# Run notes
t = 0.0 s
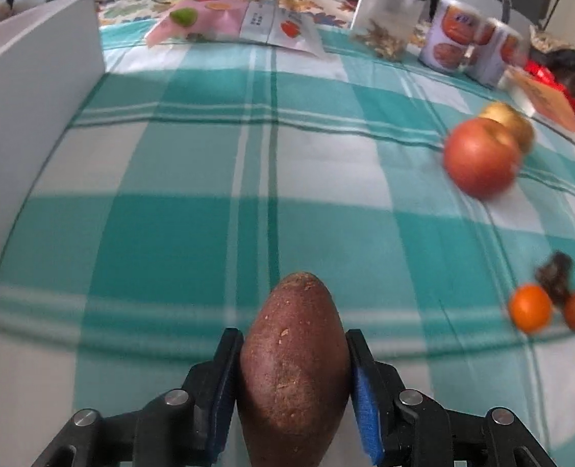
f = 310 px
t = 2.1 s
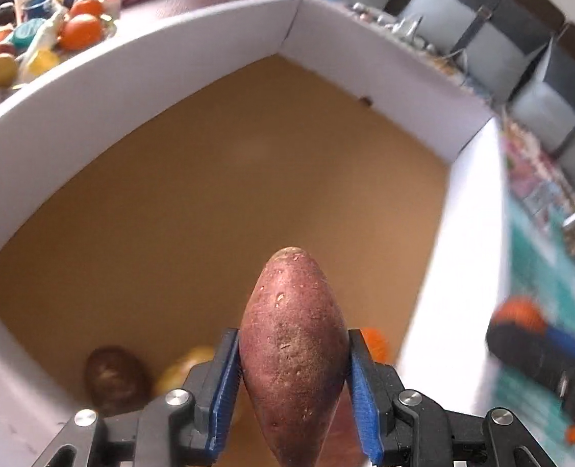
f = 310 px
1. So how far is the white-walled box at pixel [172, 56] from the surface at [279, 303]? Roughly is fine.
Approximately 0.24 metres.
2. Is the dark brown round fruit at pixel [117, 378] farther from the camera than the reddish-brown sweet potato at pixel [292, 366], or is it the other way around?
The dark brown round fruit.
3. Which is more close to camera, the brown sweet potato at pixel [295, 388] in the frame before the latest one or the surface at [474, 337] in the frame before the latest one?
The brown sweet potato at pixel [295, 388] in the frame before the latest one.
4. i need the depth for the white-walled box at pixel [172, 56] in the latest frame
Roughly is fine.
Approximately 0.23 metres.
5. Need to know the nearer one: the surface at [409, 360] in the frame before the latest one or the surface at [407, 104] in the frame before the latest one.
The surface at [409, 360] in the frame before the latest one.
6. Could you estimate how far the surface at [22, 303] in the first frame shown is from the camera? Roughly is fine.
Approximately 0.13 metres.
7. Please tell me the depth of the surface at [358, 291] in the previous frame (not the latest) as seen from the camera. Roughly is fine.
Approximately 0.16 metres.
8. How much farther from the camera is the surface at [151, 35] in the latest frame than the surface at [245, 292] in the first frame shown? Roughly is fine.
0.03 metres.
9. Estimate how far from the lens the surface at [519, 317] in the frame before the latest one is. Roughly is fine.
Approximately 0.16 metres.
